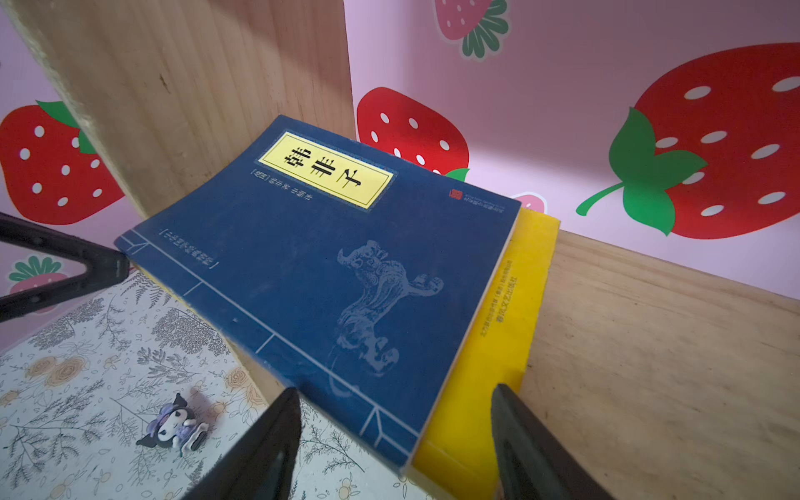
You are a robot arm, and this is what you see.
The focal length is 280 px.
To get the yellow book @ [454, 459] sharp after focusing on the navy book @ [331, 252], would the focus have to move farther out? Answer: No
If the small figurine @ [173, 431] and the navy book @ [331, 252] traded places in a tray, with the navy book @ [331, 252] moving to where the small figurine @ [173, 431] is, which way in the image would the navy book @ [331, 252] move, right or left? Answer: Left
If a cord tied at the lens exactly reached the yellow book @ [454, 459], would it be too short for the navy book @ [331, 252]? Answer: Yes
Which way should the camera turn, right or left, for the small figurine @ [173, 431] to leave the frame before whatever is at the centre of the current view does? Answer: Right
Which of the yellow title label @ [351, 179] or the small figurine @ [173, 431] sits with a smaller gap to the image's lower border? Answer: The small figurine
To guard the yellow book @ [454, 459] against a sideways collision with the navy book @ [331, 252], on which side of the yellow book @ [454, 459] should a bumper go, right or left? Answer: Left
